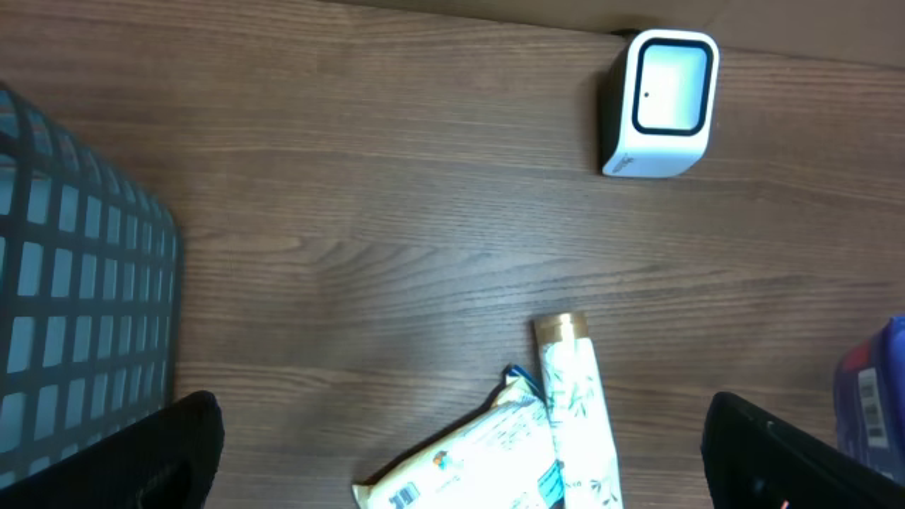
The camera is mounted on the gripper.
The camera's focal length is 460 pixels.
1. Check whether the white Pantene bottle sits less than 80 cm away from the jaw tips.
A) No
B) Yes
B) Yes
